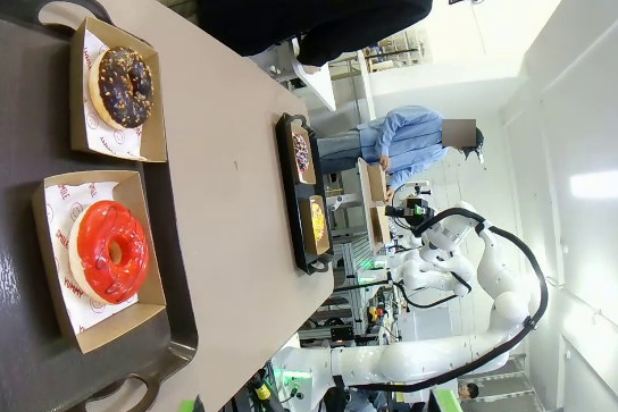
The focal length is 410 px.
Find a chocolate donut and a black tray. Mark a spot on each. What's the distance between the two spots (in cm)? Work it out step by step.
Chocolate donut: pixel (119, 76), depth ≈ 34.3 cm
Black tray: pixel (309, 262), depth ≈ 94.6 cm
Offset in the image plane ≈ 24.2 cm
Depth offset = 94.6 - 34.3 = 60.3 cm
Total distance = √(offset in the image plane² + depth offset²) = √(24.2² + 60.3²) = 65.0 cm
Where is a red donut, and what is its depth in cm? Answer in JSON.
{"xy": [107, 243], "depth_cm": 32.8}
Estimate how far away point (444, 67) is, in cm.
401.5
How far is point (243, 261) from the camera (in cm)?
68.2
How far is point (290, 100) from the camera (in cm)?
104.7
